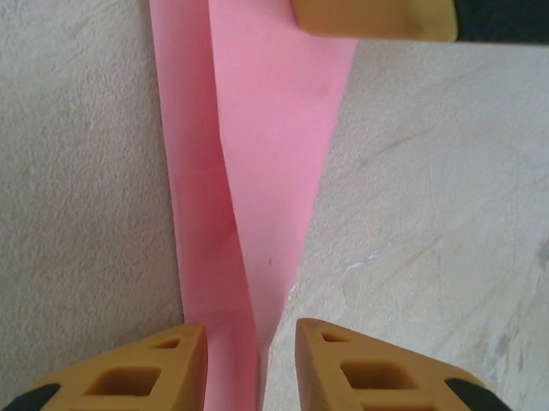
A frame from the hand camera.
Seen from my wrist camera, is the tapering paper @ (x=249, y=158) above or below my line, and how far, in mm? Format: JSON Use signs: + is down. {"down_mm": -38}
Distance from the jaw tips to the tapering paper @ (x=249, y=158) along the approach axis, in mm? Format: JSON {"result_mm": 22}
